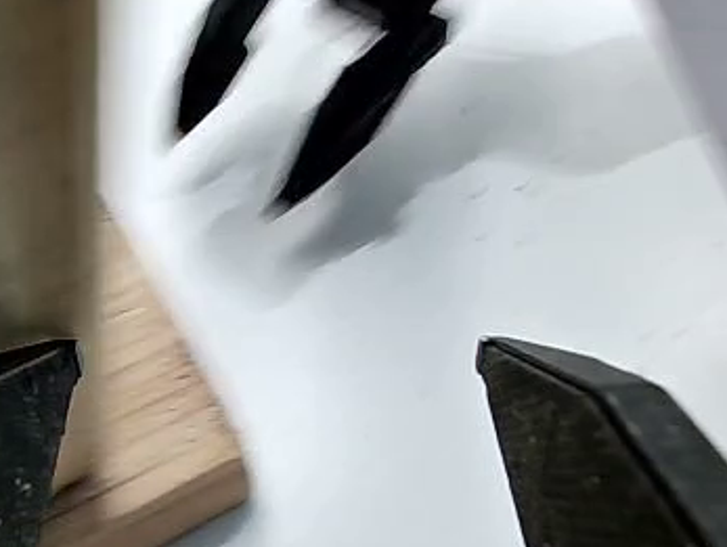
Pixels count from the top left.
What is the distance between the camera and pixel (109, 497) (cm)? Reply in plain English.
Answer: Around 14.5 cm.
How far away does pixel (508, 193) sit from the point where this was shot (cm)? Reply in plain English.
Answer: Somewhere near 26.9 cm.
What's the camera depth reading for pixel (587, 447) (cm)? Reply in plain English.
Answer: It's about 7.1 cm away.
Estimate the true distance between pixel (646, 68) and pixel (677, 294). Use cm. Reply in plain English.
Answer: Just about 14.7 cm.
Give me the depth of pixel (692, 237). Use cm. Reply in plain English.
Answer: 26.7 cm from the camera.
What distance separates pixel (646, 68) from the camera (cm)? Reply in plain English.
Answer: The depth is 34.4 cm.
